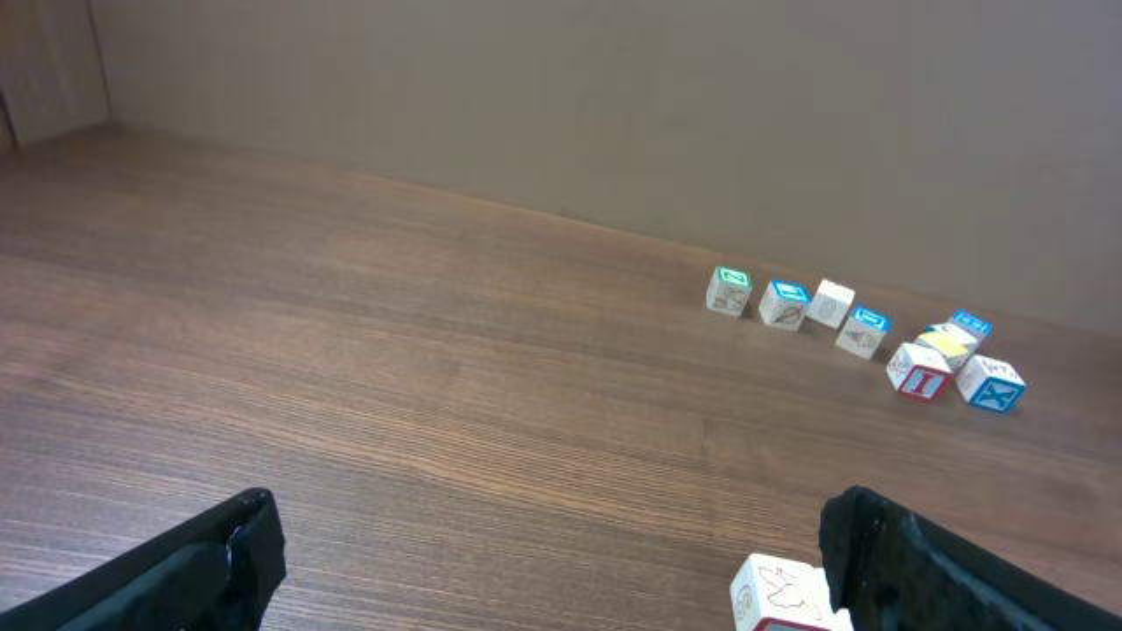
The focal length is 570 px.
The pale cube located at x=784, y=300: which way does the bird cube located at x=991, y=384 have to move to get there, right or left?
Left
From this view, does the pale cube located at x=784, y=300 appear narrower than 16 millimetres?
No
